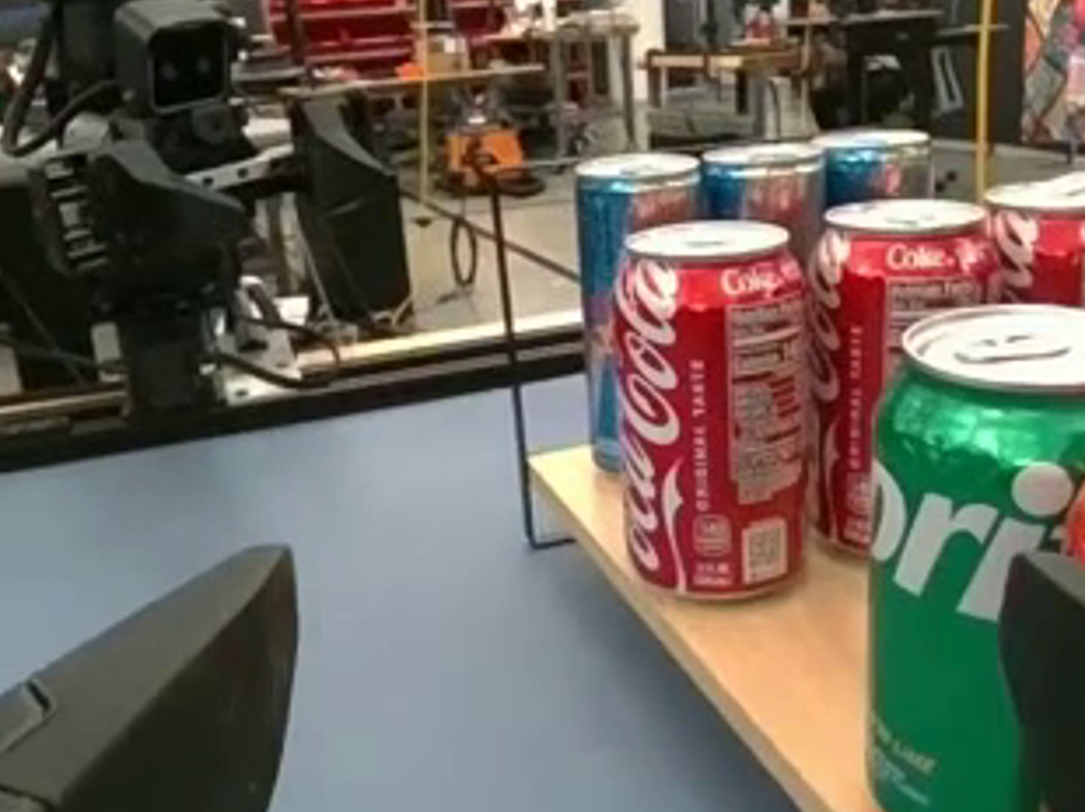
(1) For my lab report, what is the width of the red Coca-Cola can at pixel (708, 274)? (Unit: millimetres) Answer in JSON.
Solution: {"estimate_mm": 60}
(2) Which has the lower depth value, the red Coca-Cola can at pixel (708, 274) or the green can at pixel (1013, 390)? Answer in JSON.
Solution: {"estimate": "green can"}
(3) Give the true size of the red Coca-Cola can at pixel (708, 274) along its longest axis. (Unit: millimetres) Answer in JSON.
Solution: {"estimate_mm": 128}
